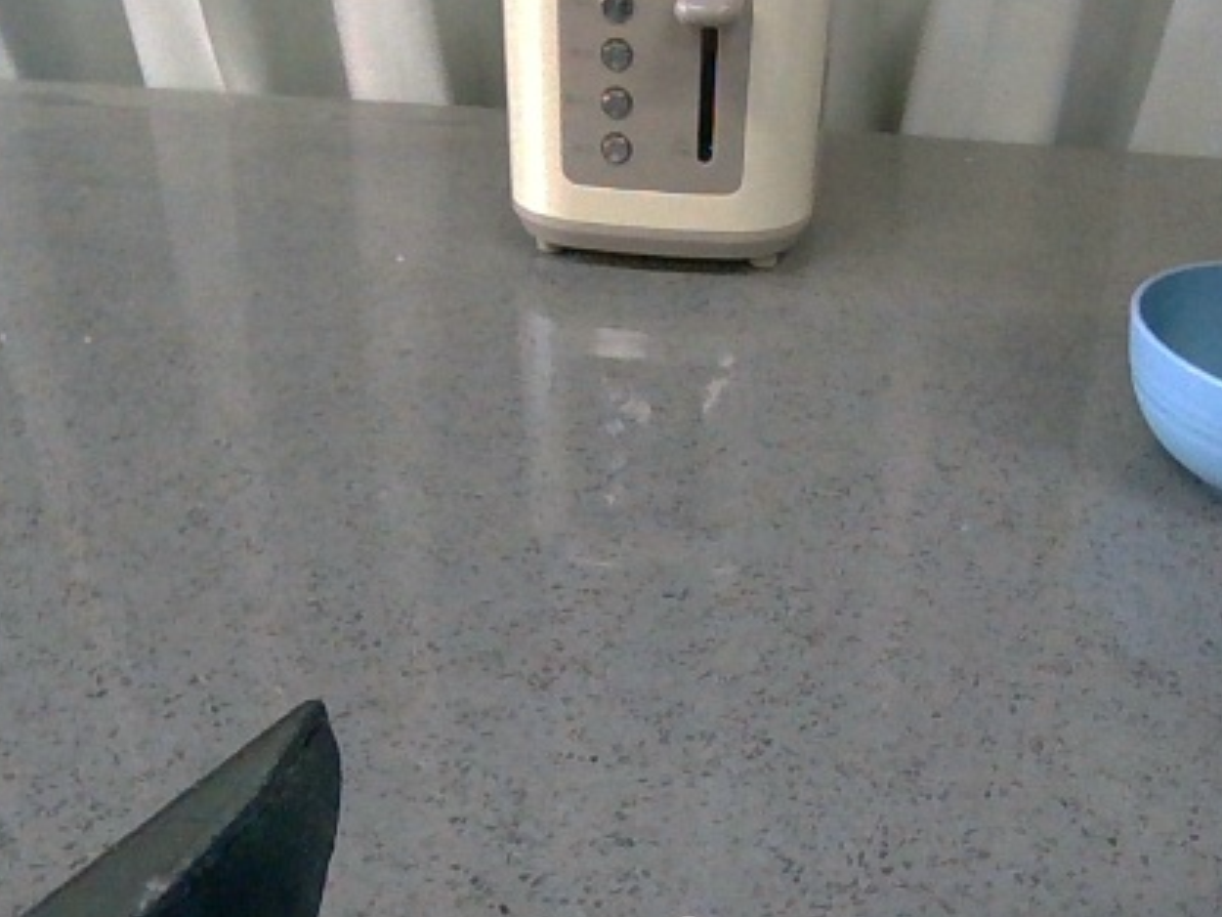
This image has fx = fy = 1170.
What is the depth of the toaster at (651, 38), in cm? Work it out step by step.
Real span ≈ 14.1 cm
Opposite edges: (506, 28), (824, 50)
Span in the image = √((824 - 506)² + (50 - 28)²) = 319 px
Distance from the camera = focal length × real span / span in the image = 1170 × 14.1 / 319 = 51.7 cm
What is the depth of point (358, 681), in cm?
31.8
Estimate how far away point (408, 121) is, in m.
0.80
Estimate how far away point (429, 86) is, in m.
0.82
